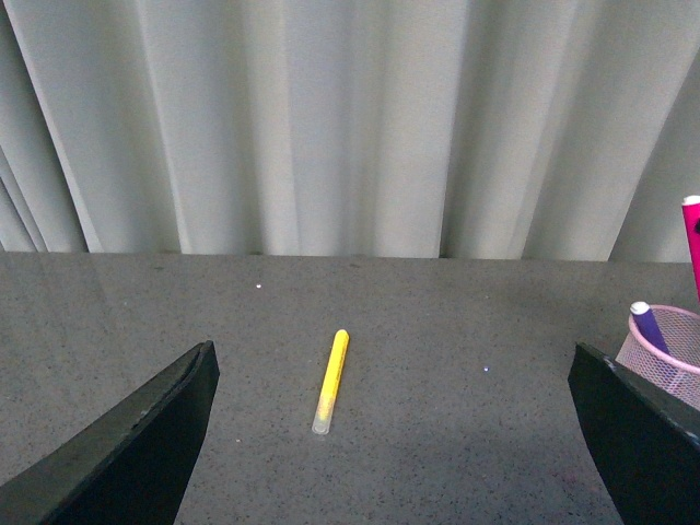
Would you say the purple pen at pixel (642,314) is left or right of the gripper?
right

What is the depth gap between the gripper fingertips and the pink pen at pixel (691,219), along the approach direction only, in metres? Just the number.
0.212

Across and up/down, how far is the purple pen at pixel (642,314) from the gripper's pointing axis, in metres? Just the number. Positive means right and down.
[0.256, 0.162]

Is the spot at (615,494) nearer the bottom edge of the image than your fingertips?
yes

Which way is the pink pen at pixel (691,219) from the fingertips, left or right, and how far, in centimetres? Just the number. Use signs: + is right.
24.0

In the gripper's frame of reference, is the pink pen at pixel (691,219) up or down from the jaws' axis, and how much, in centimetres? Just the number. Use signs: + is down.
5.7

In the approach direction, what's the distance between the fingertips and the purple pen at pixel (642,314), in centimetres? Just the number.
24.0

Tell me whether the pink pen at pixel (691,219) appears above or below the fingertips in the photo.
above

